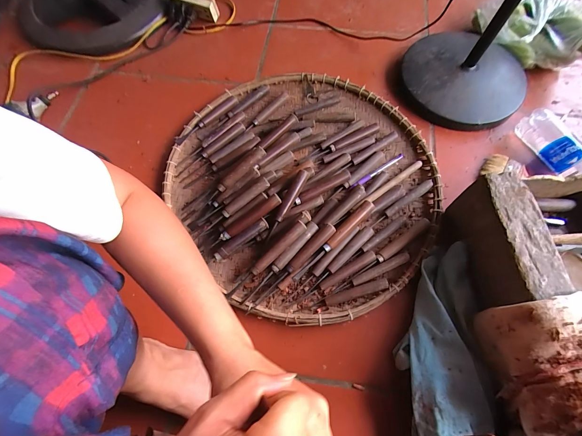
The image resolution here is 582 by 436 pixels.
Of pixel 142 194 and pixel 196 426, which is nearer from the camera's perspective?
pixel 196 426

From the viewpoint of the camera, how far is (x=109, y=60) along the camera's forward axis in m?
0.725

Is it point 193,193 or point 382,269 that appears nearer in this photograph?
point 382,269

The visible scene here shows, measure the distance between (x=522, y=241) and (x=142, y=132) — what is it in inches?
29.22

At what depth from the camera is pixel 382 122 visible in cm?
61.1

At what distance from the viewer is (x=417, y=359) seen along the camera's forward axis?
15.49 inches

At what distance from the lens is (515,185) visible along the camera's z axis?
40.3 cm

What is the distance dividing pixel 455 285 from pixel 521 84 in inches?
20.29

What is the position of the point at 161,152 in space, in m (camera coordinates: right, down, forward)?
(-0.273, -0.138, 0.605)

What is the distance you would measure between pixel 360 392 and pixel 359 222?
0.882ft

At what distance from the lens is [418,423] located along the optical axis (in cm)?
35.5

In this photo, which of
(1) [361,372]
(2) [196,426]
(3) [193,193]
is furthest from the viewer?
(3) [193,193]

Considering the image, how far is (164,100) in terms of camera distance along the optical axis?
2.254 ft

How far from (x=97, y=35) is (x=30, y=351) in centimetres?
87.8

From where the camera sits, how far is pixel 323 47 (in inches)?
28.92

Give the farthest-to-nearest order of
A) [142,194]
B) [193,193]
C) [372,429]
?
[193,193] → [372,429] → [142,194]

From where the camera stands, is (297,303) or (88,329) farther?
(297,303)

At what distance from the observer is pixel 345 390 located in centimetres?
42.4

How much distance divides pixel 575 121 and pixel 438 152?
0.325 m

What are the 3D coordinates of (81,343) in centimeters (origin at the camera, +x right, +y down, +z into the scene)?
(-12.1, 7.2, 16.4)

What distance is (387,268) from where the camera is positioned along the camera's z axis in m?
0.478

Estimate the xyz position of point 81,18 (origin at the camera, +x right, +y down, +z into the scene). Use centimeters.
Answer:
(-53.3, -51.0, 74.2)

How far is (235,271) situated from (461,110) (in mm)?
559
